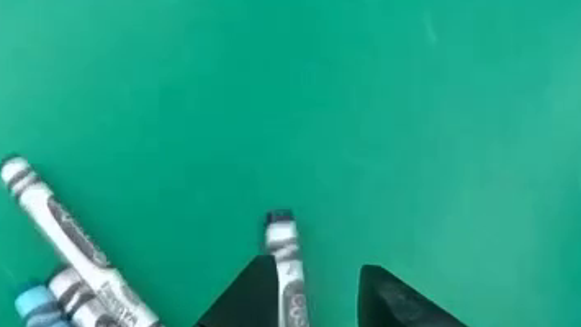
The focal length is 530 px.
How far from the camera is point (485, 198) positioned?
17.1cm

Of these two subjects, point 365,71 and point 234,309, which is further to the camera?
point 365,71

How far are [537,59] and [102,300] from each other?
16.3cm

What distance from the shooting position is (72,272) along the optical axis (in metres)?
0.150

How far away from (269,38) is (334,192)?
2.34 inches

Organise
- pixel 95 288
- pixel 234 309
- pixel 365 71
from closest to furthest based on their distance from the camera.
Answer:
pixel 234 309
pixel 95 288
pixel 365 71

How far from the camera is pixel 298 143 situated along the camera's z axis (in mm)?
174

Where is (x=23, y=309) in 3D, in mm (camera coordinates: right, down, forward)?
(-75, 41, 144)

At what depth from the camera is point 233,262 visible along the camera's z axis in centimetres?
15.9

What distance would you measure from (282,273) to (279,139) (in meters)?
0.045

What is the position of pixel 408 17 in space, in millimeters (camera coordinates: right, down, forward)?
(41, -51, 194)

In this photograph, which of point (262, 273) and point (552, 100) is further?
point (552, 100)

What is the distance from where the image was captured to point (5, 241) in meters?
0.156

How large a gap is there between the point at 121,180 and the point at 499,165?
12.1cm

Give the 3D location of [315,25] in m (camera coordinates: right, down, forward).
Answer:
(0.008, -0.048, 0.191)

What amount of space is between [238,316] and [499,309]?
4.26 inches

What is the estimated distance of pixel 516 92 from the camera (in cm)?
18.5

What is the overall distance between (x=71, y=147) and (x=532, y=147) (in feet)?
0.490

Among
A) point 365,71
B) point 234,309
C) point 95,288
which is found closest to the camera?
point 234,309

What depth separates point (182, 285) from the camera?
155 millimetres

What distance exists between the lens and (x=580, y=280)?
0.534 ft

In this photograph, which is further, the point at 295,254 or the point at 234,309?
the point at 295,254

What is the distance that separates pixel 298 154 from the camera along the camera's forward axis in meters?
0.173
